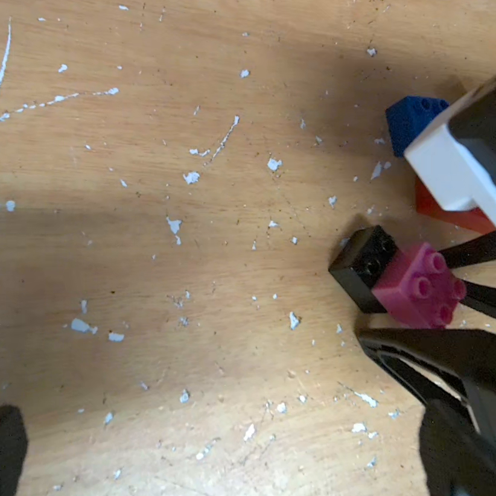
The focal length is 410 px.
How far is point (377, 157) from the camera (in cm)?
25.8
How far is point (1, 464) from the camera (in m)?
0.09
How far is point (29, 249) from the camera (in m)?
0.17
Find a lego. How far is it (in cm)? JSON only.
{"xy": [418, 291], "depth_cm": 19.8}
